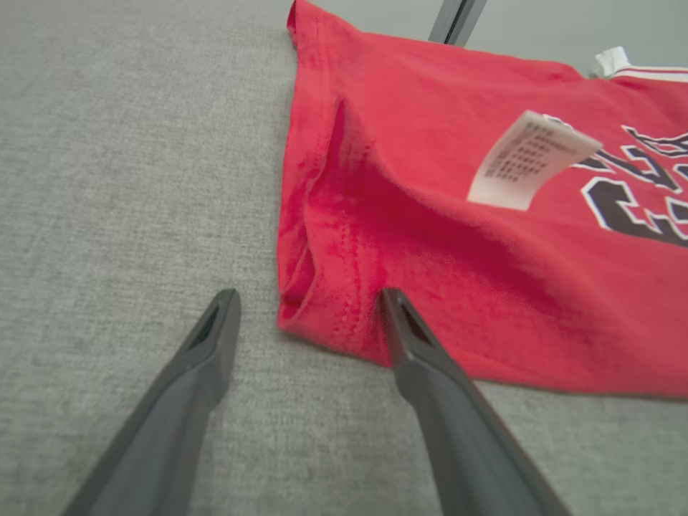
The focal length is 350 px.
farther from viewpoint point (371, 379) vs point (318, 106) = point (318, 106)
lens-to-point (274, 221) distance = 5 in
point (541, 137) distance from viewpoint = 4 in
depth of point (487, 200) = 5 in
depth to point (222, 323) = 3 in
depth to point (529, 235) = 4 in
